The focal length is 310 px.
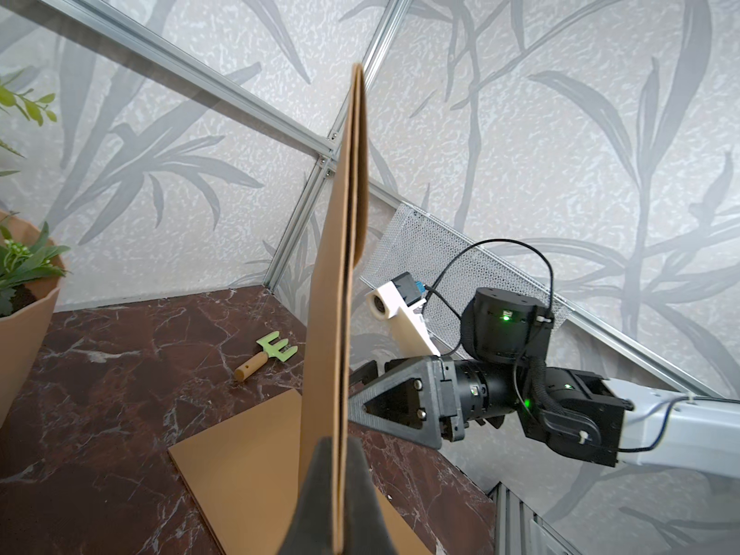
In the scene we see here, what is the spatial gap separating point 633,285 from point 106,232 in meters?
0.914

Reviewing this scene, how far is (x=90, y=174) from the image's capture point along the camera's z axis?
1.335ft

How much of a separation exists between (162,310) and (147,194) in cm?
19.9

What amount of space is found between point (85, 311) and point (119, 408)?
0.611 ft

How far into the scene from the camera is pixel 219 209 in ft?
2.082

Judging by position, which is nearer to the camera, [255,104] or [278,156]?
[255,104]

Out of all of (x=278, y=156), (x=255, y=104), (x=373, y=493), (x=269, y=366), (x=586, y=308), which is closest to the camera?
(x=373, y=493)

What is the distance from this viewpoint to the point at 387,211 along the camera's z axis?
2.534ft

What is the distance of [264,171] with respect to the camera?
0.683 m

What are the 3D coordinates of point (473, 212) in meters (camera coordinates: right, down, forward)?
(0.220, -0.133, 0.700)

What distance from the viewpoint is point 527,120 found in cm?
65.5

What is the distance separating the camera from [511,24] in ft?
2.146

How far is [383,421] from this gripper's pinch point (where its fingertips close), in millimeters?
167

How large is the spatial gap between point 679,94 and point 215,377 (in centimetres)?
89.2

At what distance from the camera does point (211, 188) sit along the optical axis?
58.9 cm

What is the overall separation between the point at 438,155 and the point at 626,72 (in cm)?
33.1

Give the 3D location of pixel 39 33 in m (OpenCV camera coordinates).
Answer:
(-0.361, -0.250, 0.301)

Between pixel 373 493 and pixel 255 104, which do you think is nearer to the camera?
pixel 373 493

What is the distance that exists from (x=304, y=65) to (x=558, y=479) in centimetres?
93.4

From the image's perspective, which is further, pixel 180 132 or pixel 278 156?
pixel 278 156

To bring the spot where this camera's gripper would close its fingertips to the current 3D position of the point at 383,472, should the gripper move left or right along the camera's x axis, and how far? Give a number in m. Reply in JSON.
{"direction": "right", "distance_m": 0.030}

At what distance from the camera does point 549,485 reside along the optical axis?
2.219 feet

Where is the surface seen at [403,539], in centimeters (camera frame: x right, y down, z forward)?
(4.5, 35.3, 45.7)

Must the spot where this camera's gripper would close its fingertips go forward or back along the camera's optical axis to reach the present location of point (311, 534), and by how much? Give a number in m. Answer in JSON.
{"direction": "back", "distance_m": 0.035}

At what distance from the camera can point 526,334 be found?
0.320m

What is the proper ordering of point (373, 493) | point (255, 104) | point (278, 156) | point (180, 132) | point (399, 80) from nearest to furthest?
point (373, 493) < point (180, 132) < point (255, 104) < point (278, 156) < point (399, 80)

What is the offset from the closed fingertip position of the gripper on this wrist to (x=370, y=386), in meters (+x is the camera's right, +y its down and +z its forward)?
(0.009, 0.034, 0.163)
